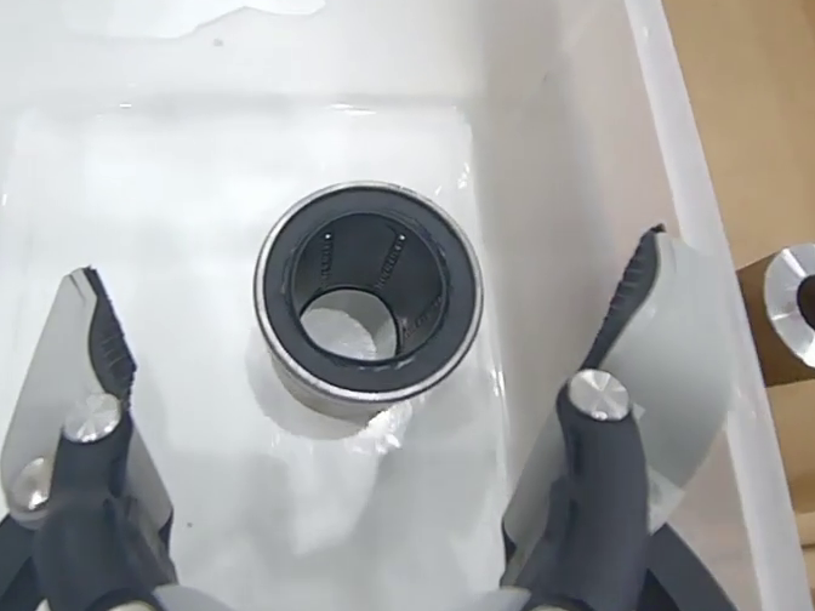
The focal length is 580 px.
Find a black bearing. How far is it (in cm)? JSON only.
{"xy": [342, 266], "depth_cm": 15.2}
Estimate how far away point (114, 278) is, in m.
0.191
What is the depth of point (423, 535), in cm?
17.5
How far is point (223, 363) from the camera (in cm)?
18.6
